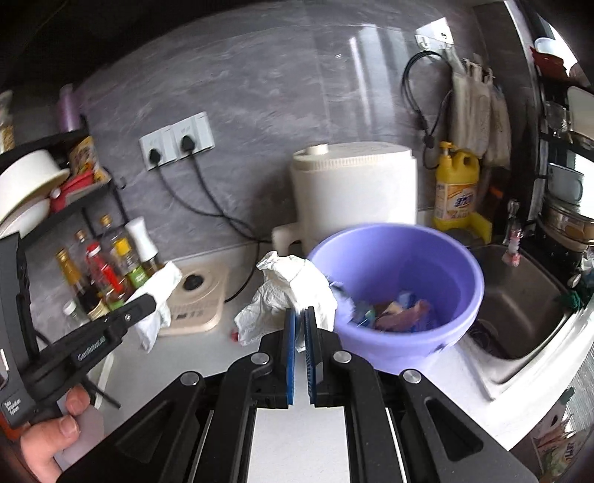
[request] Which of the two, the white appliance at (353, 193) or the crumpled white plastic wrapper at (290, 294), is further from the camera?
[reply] white appliance
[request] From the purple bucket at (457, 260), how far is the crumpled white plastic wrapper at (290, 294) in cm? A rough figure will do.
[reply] 22
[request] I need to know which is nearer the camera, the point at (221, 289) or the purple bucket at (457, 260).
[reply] purple bucket at (457, 260)
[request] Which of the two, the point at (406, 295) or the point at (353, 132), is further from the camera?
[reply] point at (353, 132)
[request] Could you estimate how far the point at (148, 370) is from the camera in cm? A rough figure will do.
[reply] 32
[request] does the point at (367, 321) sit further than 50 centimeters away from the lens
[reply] nope
